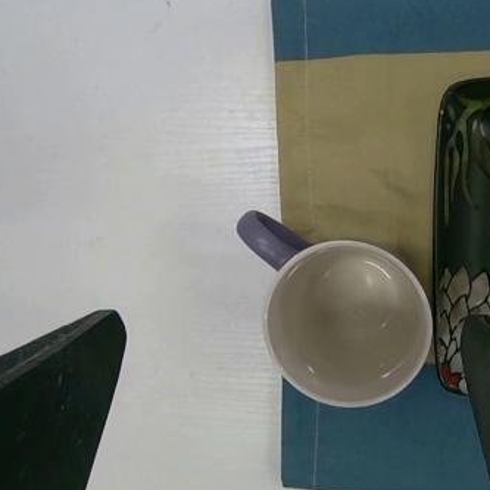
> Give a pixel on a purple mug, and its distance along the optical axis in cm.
(348, 322), 37.4 cm
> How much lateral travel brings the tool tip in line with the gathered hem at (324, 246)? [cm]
can't see any gathered hem
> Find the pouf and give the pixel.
pouf not found
